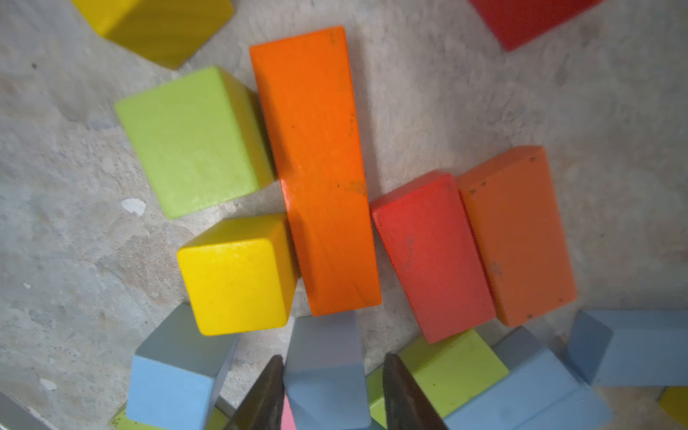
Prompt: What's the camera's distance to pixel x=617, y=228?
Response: 4.1 inches

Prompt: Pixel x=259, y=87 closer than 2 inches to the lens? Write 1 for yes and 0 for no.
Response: 0

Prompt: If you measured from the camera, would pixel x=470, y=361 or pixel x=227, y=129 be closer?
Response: Pixel x=227, y=129

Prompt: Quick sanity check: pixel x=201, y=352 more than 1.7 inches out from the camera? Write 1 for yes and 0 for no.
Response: 1

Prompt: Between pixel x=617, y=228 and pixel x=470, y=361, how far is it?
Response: 3.3 inches

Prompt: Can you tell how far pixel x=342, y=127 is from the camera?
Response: 3.1 inches

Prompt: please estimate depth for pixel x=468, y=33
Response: 3.3 inches

